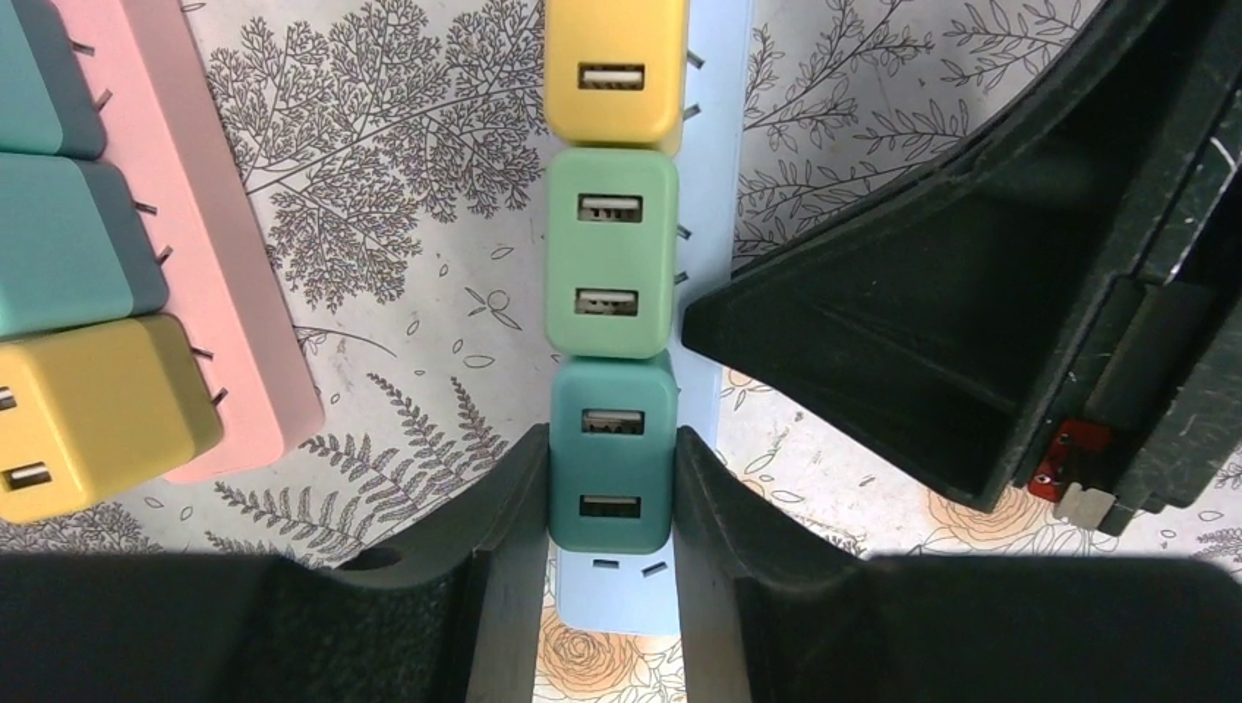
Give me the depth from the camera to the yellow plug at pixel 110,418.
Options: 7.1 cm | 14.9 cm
14.9 cm
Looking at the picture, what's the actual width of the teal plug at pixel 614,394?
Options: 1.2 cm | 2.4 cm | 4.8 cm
2.4 cm
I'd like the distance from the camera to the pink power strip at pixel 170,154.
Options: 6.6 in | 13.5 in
6.6 in
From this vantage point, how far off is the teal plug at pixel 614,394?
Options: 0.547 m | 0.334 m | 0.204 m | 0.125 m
0.125 m
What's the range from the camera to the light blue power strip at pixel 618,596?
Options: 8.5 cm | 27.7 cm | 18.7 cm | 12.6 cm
18.7 cm
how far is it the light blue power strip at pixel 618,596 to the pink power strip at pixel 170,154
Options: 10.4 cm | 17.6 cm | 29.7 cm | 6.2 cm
17.6 cm
